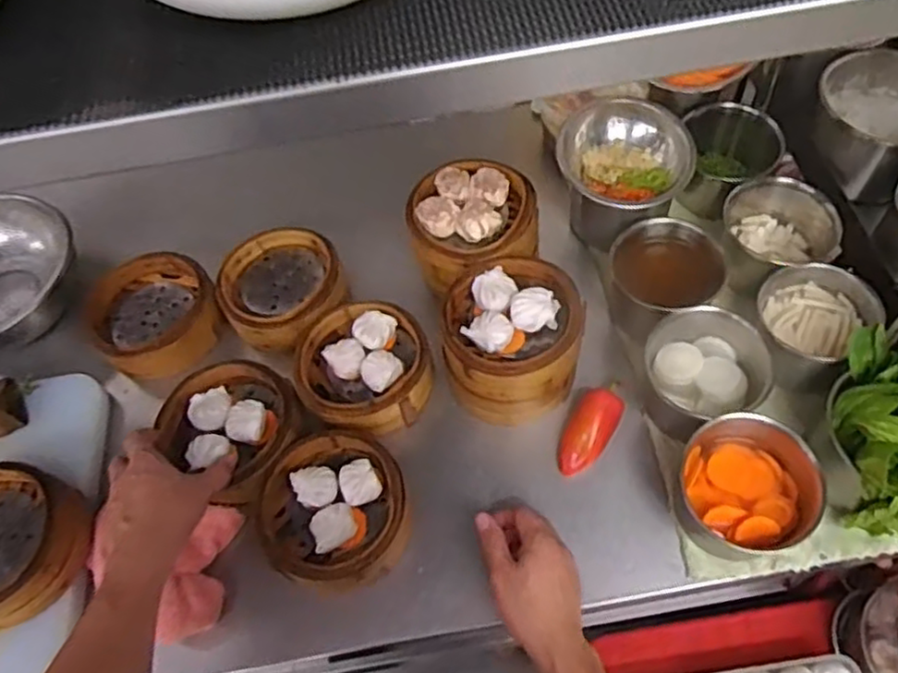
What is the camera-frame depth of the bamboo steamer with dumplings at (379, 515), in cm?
69.5
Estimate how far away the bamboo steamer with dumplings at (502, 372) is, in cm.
74.3
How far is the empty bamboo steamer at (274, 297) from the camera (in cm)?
82.8
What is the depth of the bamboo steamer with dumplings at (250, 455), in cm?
73.3
